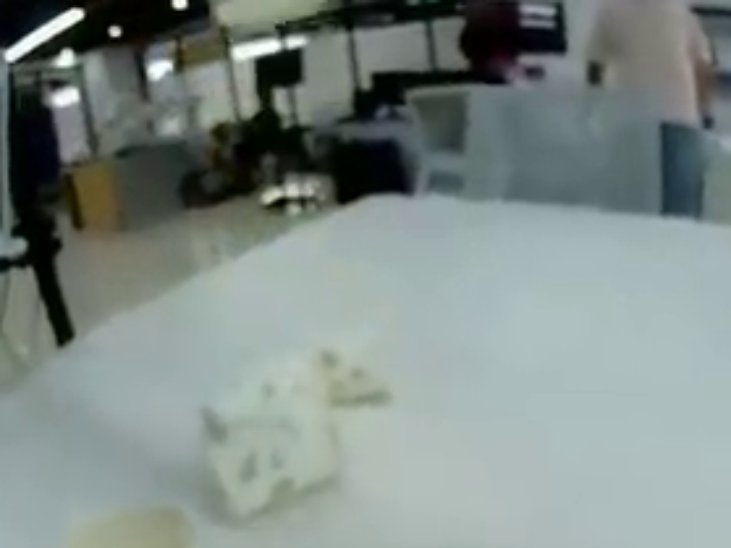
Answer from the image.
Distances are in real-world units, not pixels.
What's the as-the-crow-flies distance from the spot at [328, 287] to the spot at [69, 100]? 552.0 cm
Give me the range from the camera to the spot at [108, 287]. 358.1 cm
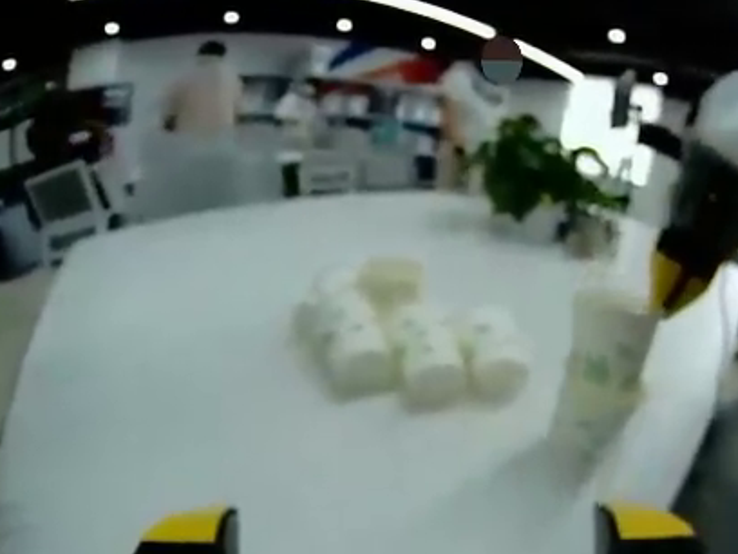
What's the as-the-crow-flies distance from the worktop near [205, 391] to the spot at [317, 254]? 40.4 cm
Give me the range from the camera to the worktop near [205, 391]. 32.9 cm
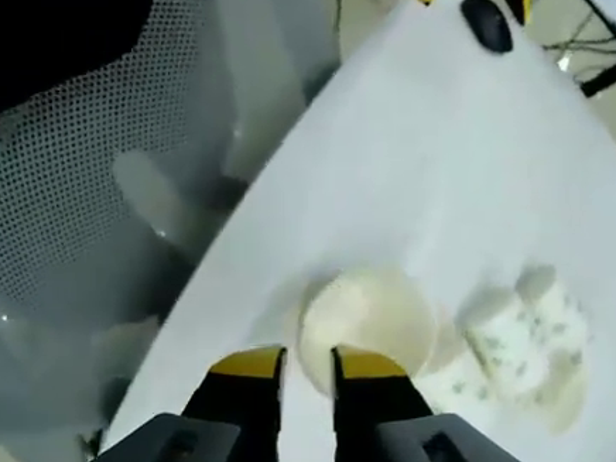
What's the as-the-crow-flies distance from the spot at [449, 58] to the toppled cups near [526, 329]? 27.9 cm
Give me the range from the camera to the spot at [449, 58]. 26.1 cm
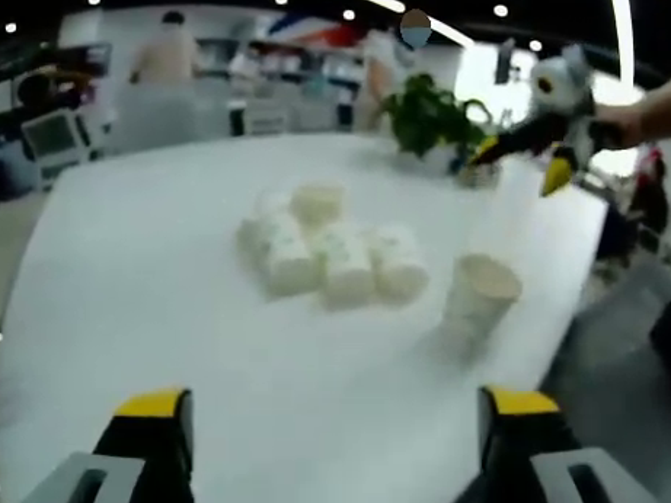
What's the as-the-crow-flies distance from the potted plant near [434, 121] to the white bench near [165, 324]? 83.3 cm
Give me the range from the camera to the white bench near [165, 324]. 27.6 cm
